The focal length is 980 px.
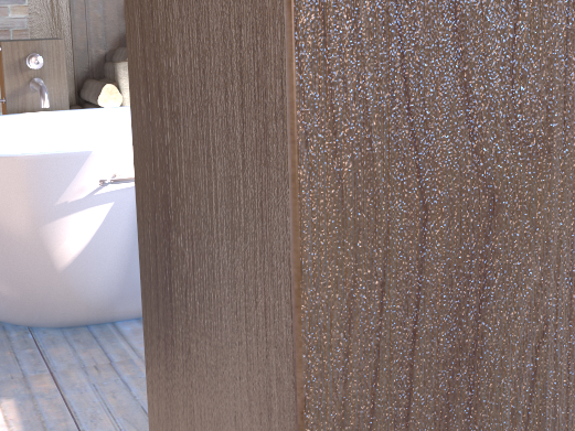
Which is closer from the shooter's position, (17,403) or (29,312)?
(17,403)

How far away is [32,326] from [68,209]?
0.52 metres

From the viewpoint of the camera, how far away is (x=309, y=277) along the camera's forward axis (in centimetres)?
36

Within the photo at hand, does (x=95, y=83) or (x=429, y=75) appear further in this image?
(x=95, y=83)

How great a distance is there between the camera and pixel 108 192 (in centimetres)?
315

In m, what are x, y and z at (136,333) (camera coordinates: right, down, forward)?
(-0.51, 0.40, 3.33)

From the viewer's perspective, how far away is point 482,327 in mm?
396

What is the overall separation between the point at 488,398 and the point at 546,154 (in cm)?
10

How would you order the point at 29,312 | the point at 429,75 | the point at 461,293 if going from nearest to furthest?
the point at 429,75, the point at 461,293, the point at 29,312

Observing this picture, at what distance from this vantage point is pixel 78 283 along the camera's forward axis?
10.7 ft

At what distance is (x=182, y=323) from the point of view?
20.4 inches

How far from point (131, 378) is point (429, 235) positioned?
2658 millimetres

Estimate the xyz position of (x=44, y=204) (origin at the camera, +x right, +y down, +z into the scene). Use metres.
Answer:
(-0.77, -0.04, 3.09)

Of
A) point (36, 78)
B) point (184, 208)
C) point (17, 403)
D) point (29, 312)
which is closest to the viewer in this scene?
point (184, 208)

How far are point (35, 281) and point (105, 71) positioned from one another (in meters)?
2.72

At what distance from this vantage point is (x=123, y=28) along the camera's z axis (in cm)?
576

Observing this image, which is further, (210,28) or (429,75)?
(210,28)

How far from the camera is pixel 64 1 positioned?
18.1 feet

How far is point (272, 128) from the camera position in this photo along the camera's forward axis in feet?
1.20

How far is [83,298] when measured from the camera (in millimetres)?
3295

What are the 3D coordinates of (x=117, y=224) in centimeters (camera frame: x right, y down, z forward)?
(-56, 3, 321)

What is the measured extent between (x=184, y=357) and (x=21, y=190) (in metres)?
2.66

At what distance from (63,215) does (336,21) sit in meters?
2.88
